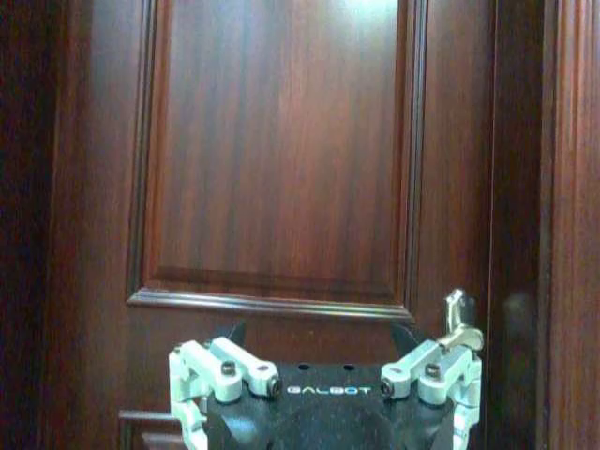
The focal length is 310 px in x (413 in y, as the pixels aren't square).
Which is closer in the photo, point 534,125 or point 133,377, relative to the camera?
point 534,125

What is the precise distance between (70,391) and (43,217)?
0.691ft

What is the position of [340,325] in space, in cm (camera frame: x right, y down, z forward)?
(5.6, 12.1, 49.6)

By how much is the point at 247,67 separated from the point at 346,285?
32.4 centimetres

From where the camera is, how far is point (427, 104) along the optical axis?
1.710 feet

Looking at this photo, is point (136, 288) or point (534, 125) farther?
point (136, 288)

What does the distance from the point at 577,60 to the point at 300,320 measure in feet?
1.53

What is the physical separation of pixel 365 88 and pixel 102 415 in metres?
0.59

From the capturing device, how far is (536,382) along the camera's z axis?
1.358ft

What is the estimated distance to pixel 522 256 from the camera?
0.45 meters

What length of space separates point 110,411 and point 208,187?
0.31 metres

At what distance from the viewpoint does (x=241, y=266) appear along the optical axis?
51.1 cm

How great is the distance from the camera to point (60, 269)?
488 mm

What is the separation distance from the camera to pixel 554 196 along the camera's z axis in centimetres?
40.6

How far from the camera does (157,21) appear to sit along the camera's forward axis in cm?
51.6

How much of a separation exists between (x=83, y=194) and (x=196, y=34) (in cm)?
27.4

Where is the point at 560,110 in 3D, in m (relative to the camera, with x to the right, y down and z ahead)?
(0.338, -0.115, 0.409)

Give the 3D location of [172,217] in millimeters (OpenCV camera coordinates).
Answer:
(-225, -10, 512)

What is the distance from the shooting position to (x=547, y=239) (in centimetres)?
41.1

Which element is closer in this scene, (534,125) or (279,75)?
(534,125)

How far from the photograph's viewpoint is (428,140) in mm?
519
